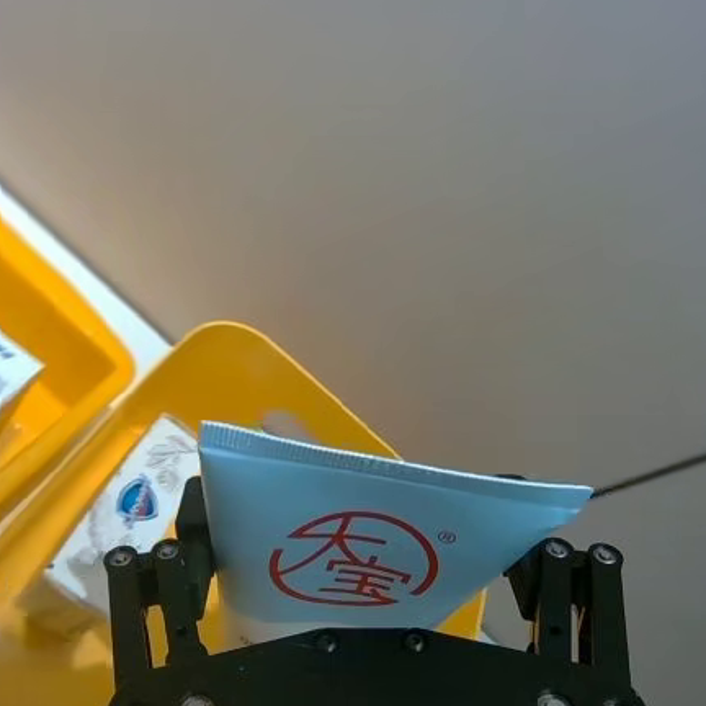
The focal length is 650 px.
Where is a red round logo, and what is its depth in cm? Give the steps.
Location: (353, 559)
Endpoints: (270, 558), (437, 558)
Span in pixels = 437 - 270 = 167 px
Physical span: about 3.7 cm
Depth = focal length * physical span / span in pixels = 650 * 3.7 / 167 = 14.4 cm
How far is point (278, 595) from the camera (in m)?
0.149
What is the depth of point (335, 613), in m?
0.152
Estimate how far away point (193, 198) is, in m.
0.349
